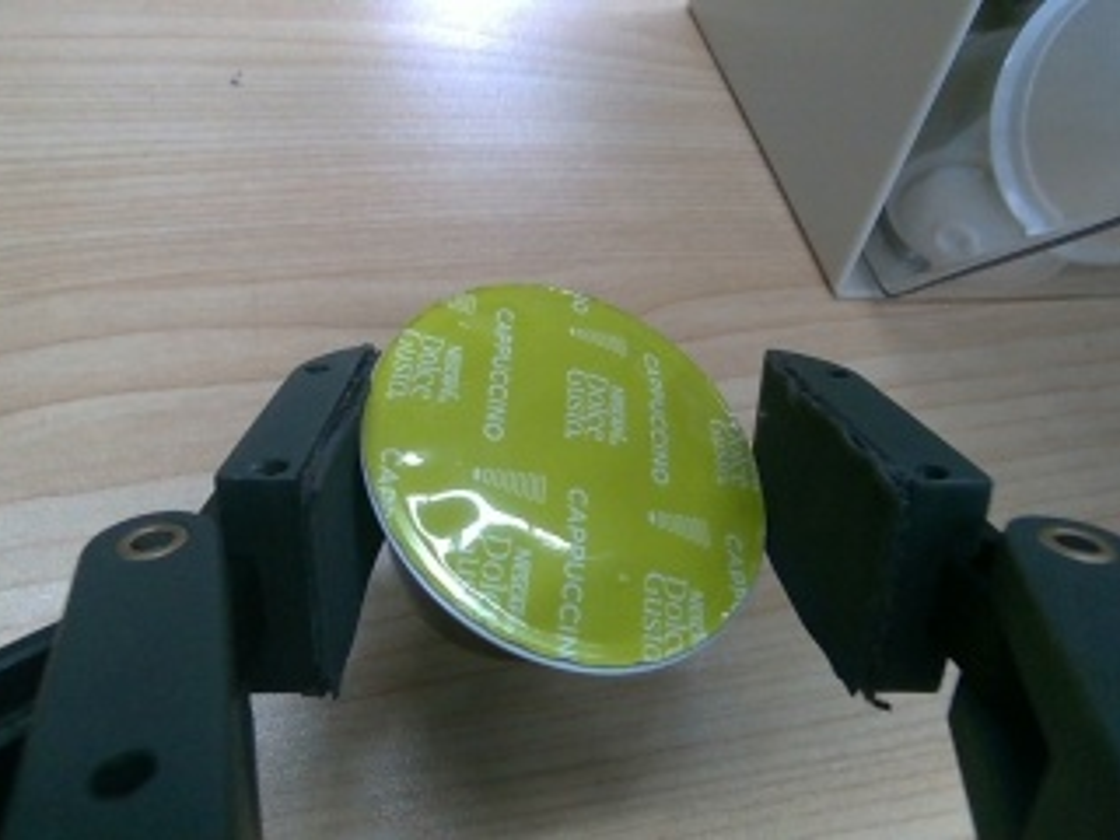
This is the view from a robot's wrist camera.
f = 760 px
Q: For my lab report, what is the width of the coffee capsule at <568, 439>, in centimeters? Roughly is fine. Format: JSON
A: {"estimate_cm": 5}
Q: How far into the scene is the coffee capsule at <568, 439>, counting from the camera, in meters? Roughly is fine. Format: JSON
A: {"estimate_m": 0.08}
